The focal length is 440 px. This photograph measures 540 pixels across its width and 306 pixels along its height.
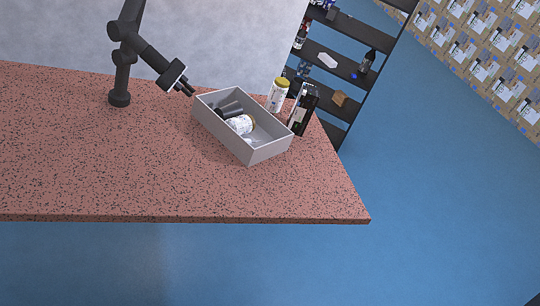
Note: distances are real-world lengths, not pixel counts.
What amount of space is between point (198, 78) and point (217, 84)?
0.101m

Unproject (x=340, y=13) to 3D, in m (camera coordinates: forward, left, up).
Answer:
(2.602, -0.415, 0.826)

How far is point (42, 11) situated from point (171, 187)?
0.990m

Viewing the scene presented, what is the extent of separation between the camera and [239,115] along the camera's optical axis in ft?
5.008

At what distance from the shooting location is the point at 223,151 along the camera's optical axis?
4.674 feet

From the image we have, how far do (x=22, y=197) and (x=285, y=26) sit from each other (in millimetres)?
1341

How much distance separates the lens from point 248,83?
2.161 meters

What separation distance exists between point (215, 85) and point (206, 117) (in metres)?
0.682

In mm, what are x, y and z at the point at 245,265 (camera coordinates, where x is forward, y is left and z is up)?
(1906, 106, -486)

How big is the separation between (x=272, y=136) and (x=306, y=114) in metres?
0.146

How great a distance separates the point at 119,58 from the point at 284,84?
0.590 m

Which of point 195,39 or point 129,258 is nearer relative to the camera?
point 129,258

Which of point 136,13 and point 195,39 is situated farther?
point 195,39

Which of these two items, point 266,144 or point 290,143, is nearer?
point 266,144

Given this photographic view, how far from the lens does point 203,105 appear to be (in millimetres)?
1467

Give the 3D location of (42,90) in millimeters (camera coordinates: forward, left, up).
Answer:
(1371, 708, 195)

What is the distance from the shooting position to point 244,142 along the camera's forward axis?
1.382 m

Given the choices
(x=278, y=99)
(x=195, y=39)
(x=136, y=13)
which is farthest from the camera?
(x=195, y=39)

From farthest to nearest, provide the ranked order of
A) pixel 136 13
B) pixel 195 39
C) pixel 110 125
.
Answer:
pixel 195 39 > pixel 110 125 > pixel 136 13

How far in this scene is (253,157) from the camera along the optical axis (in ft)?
4.553

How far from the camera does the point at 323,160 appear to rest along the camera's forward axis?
5.135ft

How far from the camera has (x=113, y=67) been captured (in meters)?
1.926

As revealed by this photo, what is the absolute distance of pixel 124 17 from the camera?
111.6cm
